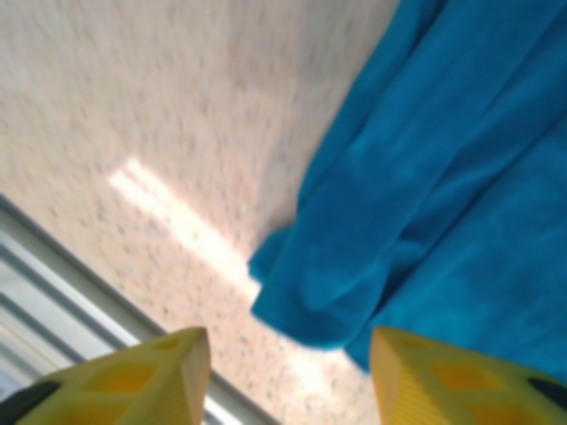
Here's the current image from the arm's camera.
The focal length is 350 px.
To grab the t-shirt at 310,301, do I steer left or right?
Right.

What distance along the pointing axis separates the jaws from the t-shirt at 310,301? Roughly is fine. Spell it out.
Eight centimetres.

